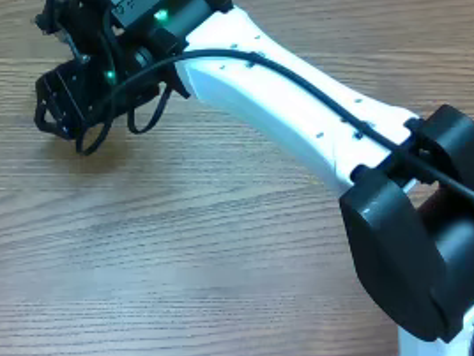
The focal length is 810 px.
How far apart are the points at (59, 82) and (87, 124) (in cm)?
4.8
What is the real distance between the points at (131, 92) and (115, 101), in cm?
2.4
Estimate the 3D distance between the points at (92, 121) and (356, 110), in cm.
29.8
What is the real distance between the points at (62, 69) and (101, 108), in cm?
5.1
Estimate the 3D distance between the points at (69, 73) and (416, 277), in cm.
37.8
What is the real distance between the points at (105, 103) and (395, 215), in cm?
35.1
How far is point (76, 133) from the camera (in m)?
0.76
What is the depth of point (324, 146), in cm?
49.6
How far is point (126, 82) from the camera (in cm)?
72.2
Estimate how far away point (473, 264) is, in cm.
48.4
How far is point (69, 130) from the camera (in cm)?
75.8
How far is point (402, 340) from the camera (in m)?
0.61
